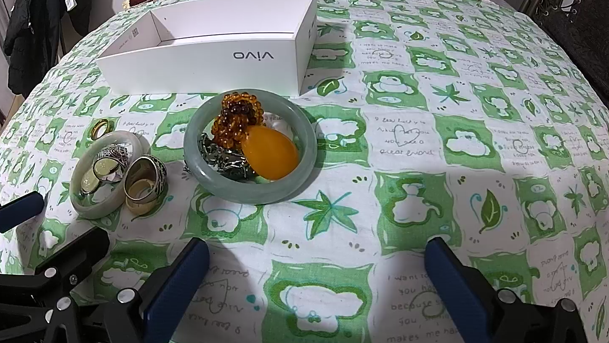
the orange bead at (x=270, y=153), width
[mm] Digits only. 30
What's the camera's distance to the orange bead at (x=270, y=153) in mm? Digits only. 124
